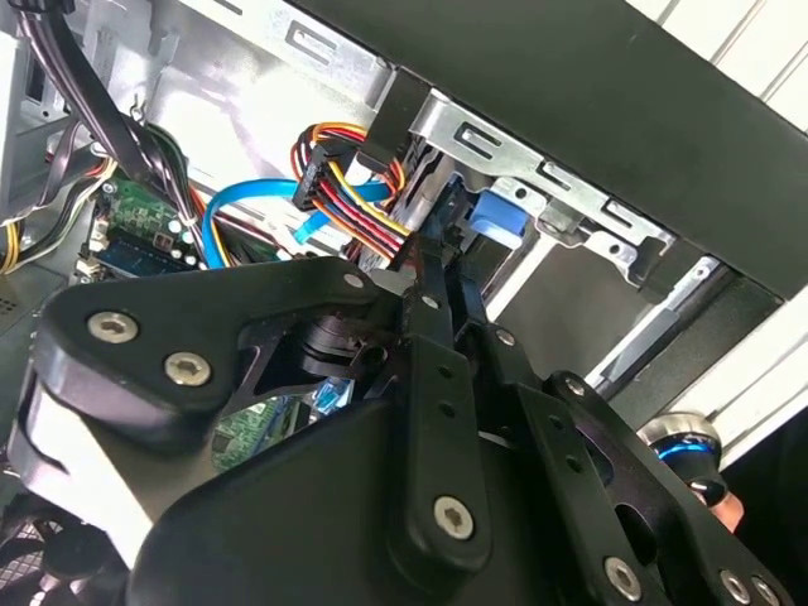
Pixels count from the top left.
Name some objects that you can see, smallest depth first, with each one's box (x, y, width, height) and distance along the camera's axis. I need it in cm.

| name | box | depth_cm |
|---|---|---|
| blue plastic latch | [470, 191, 58, 59] | 15.3 |
| black sleeved cable | [19, 10, 133, 176] | 15.3 |
| multicolored wire bundle | [290, 122, 120, 137] | 15.8 |
| black sleeved cable | [37, 121, 43, 87] | 21.8 |
| multicolored wire bundle | [146, 124, 137, 144] | 24.3 |
| blue plastic latch | [294, 211, 36, 33] | 24.8 |
| green circuit board | [109, 178, 84, 77] | 30.6 |
| black computer fan | [0, 494, 126, 112] | 32.6 |
| green circuit board | [213, 398, 86, 74] | 41.0 |

